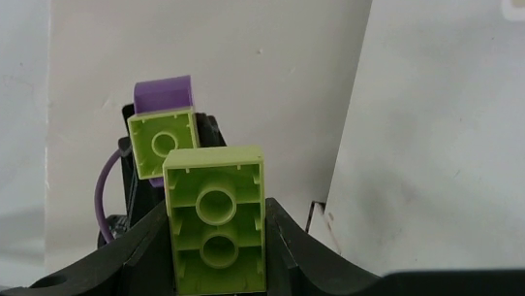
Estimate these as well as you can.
Tell me the width of the purple brick at [171, 93] in the real world.
Answer: 0.018 metres
What is the maximum extent of the purple brick at [171, 93]?
1: 0.021 metres
2: 0.050 metres
3: 0.032 metres
Answer: 3: 0.032 metres
I want the one farther from the camera, the purple brick at [171, 93] or the lime-green brick at [212, 183].
1: the lime-green brick
2: the purple brick
Answer: 2: the purple brick
